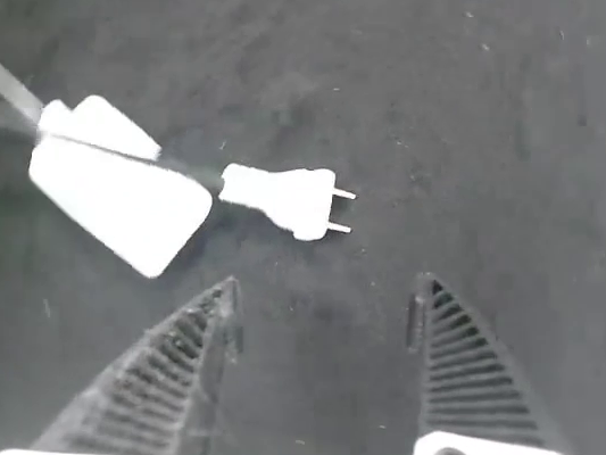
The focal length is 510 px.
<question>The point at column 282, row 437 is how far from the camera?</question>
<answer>18.2 centimetres</answer>
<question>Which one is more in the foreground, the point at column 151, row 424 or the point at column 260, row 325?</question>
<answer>the point at column 151, row 424</answer>
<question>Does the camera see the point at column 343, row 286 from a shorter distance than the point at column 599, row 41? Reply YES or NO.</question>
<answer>YES</answer>
